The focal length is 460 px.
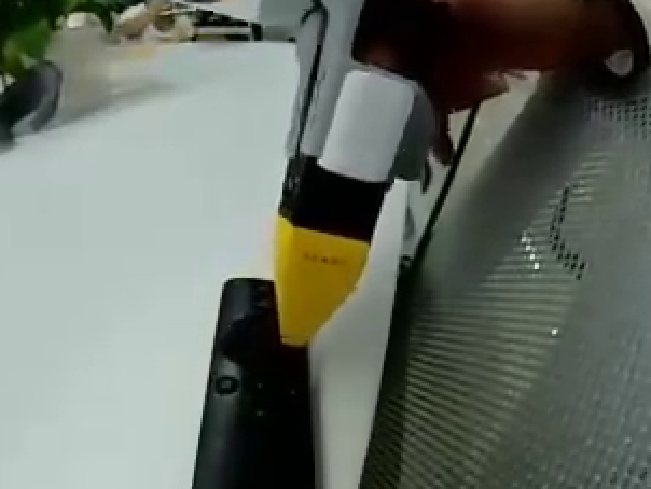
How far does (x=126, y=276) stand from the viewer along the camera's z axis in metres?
0.231

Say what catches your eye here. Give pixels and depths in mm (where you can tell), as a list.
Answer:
- long black remote (240, 440): 120 mm
- grey mesh chair (643, 416)

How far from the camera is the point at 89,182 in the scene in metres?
0.341

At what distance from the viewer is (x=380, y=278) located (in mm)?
242

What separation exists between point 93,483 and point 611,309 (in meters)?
0.180

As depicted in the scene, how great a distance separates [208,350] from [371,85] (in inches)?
5.17

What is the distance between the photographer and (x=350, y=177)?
12.5cm

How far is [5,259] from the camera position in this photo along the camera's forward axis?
0.785 feet

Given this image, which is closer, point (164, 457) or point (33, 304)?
point (164, 457)

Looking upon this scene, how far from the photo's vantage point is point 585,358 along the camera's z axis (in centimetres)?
12.0

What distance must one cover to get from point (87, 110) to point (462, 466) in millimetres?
625

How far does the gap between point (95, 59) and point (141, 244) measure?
445 millimetres

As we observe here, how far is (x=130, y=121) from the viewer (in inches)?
19.69

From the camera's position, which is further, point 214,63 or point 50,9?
point 214,63

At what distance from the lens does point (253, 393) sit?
0.453 ft

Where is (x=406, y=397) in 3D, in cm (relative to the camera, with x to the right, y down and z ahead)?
(3.5, 6.2, 18.0)

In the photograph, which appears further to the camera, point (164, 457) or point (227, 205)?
point (227, 205)

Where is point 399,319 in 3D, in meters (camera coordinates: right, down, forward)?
(0.037, 0.036, 0.221)
